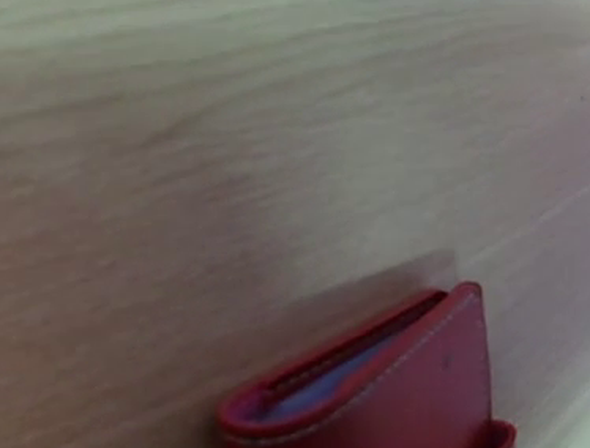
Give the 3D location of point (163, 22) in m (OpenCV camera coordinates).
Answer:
(-0.022, -0.033, 0.105)

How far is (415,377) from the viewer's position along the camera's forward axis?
130 millimetres

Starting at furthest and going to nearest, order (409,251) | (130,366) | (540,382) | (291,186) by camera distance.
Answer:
(540,382) > (409,251) > (291,186) > (130,366)

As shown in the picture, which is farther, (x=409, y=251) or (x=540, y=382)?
(x=540, y=382)

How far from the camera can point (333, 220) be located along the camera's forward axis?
0.440 ft

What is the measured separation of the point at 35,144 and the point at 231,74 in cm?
3.8

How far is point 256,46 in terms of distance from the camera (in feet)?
0.39

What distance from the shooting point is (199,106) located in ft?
0.36

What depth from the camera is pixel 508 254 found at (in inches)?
7.21

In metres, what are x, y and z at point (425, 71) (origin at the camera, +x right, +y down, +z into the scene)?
(0.031, -0.036, 0.152)

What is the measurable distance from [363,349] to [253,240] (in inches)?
1.27

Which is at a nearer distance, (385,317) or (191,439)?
(191,439)

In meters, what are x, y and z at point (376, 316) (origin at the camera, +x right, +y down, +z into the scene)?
(0.018, 0.020, 0.143)

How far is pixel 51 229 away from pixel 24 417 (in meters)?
0.03

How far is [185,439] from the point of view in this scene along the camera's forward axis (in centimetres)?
11.3

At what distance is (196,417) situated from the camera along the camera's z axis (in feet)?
0.38

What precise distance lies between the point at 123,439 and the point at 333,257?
5.6cm

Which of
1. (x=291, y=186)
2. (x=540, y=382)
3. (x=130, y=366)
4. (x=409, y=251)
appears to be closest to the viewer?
(x=130, y=366)

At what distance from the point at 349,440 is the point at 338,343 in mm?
23

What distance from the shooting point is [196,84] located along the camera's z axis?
0.11m

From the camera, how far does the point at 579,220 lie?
0.713 ft

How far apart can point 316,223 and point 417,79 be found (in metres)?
0.04

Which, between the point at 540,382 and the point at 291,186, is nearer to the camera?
the point at 291,186
